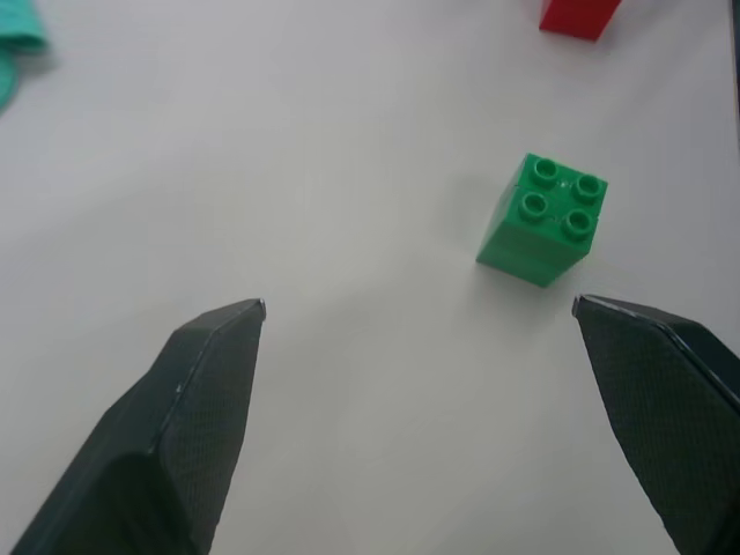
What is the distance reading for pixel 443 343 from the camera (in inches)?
6.69

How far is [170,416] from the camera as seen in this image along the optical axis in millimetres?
59

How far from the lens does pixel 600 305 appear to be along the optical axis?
0.306 ft

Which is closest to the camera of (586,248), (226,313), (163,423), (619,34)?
(163,423)

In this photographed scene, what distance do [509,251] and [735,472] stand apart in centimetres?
11.5

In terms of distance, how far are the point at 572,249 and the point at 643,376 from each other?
0.084 meters

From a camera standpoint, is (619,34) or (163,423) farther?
(619,34)

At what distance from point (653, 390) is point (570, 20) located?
0.212 metres

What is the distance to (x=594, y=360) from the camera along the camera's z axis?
0.096m

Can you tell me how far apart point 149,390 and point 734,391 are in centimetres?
8.1

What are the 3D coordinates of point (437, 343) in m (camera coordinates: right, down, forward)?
(0.025, 0.024, 0.170)

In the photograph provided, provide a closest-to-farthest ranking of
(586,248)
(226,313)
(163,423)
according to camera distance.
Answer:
1. (163,423)
2. (226,313)
3. (586,248)

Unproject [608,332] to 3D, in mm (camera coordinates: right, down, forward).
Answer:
(47, 11, 90)

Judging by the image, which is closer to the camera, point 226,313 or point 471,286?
point 226,313

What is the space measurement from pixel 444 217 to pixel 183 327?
13.5 centimetres

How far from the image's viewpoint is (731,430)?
0.199ft

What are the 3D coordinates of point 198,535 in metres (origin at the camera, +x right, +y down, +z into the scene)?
(-0.025, 0.037, 0.065)

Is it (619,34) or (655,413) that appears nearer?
(655,413)

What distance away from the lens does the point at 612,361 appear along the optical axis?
0.291ft

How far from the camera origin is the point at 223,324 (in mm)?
79

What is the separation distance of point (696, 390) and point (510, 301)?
11.1 cm

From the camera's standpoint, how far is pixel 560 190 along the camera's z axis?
159 millimetres

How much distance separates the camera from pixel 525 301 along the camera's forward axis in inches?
6.93
